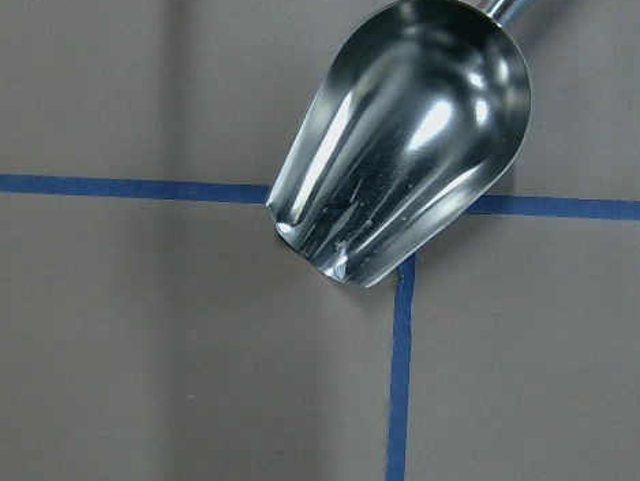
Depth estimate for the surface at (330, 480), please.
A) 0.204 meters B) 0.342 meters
B) 0.342 meters
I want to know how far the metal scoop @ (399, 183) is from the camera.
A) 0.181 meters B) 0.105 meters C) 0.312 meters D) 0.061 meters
C) 0.312 meters
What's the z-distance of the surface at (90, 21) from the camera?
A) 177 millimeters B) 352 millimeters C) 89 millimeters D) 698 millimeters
B) 352 millimeters
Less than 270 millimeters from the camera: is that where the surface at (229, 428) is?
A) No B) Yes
A) No
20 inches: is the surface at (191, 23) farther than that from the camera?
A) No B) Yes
A) No
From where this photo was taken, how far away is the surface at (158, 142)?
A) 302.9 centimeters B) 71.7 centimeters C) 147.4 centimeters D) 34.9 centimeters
D) 34.9 centimeters
